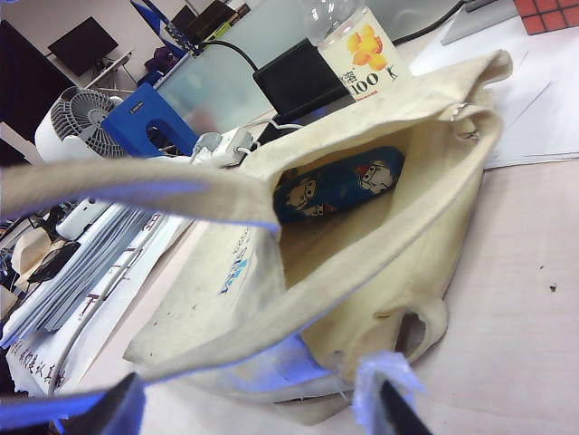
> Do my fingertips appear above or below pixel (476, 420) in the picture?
In the picture, the fingertips are above pixel (476, 420).
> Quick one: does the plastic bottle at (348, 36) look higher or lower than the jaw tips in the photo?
The plastic bottle at (348, 36) is higher in the photo.
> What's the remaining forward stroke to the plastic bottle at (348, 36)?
Roughly 37.0 cm.
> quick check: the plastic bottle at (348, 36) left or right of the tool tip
That's right.
